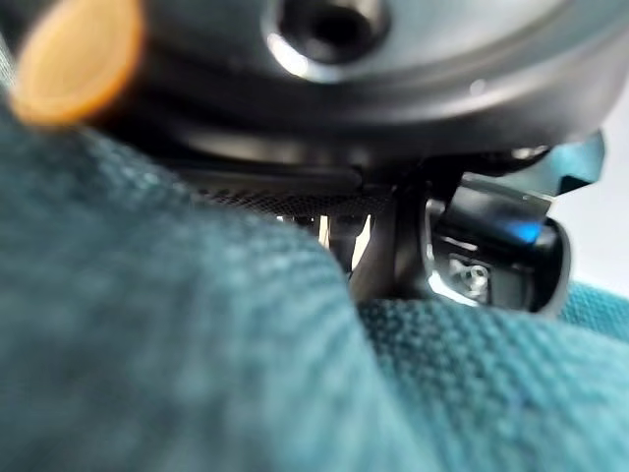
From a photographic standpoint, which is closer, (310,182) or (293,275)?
(293,275)

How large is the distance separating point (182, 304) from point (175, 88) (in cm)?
3.3

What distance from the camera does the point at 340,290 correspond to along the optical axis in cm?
4.6

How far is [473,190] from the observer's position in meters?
0.066

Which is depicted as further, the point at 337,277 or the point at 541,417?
the point at 337,277

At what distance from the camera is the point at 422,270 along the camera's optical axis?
6.6cm

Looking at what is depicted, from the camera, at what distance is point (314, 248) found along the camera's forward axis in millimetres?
55

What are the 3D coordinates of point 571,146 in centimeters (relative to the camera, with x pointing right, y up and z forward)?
(5.1, 2.1, 6.3)

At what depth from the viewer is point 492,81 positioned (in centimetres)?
4.7

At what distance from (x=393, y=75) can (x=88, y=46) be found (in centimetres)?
4.1

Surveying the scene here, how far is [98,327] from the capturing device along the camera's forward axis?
0.041 metres

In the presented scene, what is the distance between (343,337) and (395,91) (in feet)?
0.127

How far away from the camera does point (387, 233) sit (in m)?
0.077

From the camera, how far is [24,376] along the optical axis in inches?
1.44

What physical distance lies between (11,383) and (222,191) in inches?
1.82

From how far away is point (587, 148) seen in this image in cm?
6.1

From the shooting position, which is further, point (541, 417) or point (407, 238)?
point (407, 238)

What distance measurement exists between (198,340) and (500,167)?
66mm

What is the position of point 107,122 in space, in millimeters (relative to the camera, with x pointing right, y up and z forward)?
(-36, 20, 48)

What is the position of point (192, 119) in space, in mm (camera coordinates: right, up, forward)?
(-24, 22, 52)
